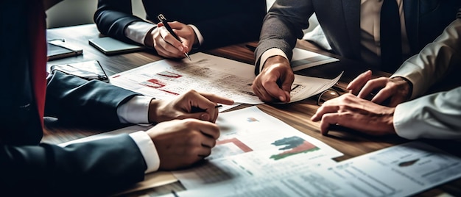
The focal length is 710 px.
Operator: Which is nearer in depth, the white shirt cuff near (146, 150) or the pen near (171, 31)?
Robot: The white shirt cuff.
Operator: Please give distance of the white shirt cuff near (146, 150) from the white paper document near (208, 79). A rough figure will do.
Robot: 0.4 m.
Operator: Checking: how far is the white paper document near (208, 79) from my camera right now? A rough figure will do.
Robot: 1.7 m.
